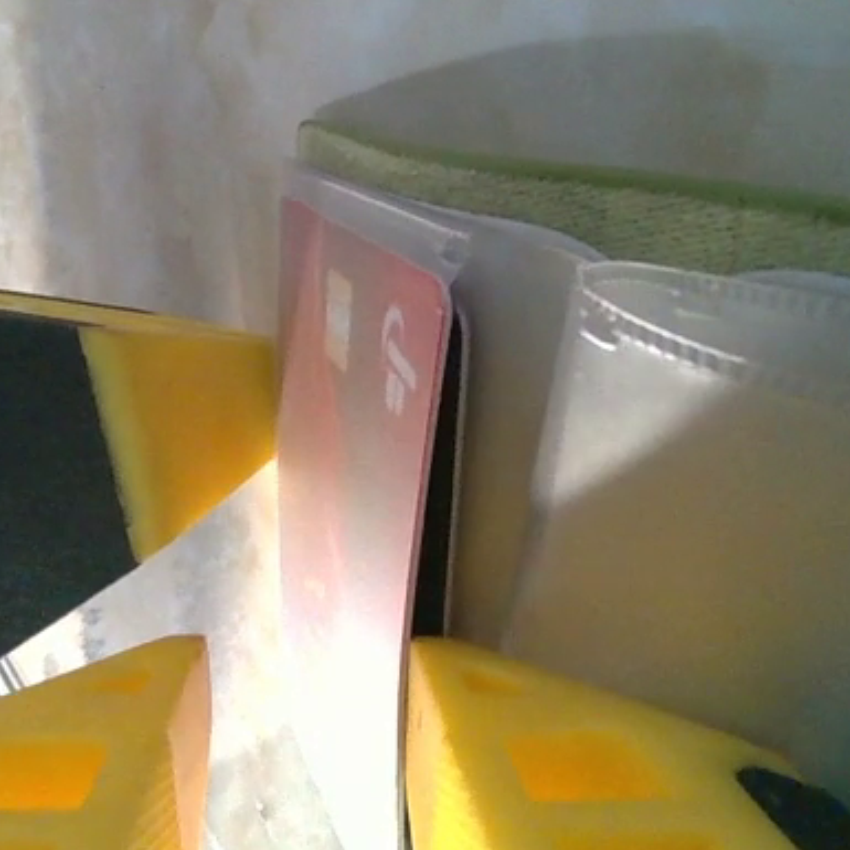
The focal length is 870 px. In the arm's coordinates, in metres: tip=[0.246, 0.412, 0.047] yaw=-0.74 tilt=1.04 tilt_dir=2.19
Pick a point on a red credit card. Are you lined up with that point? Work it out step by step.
Red credit card: at (367, 319)
Where the gripper would land if lowered vertically: (403, 642)
Gap right in the picture ≈ -0.013 m
Gap up in the picture ≈ 0.035 m
Picture right, in the arm's axes = (cos(yaw), sin(yaw)) = (cos(-0.74), sin(-0.74)) = (0.738, -0.674)
Picture up, in the arm's axes = (-sin(yaw), cos(yaw)) = (0.674, 0.738)
Move = gap right · picture right + gap up · picture up = -0.013 · (0.738, -0.674) + 0.035 · (0.674, 0.738) = (0.014, 0.035) m
Target = tip + move = (0.246, 0.412) + (0.014, 0.035) = (0.260, 0.447) m
Length of the move = √(0.014² + 0.035²) = 0.038 m
Lined up (within 0.02 m)? 0.038 ≥ 0.02, so no
